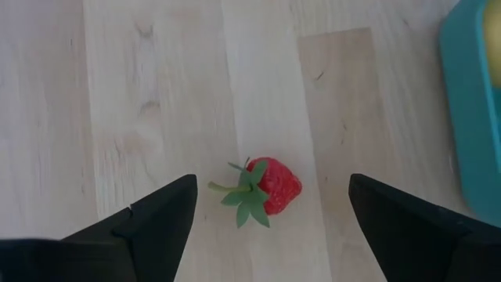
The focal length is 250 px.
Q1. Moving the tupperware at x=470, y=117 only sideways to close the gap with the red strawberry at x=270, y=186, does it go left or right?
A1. Left

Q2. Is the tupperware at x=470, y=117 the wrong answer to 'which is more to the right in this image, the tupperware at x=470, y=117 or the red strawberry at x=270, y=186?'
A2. No

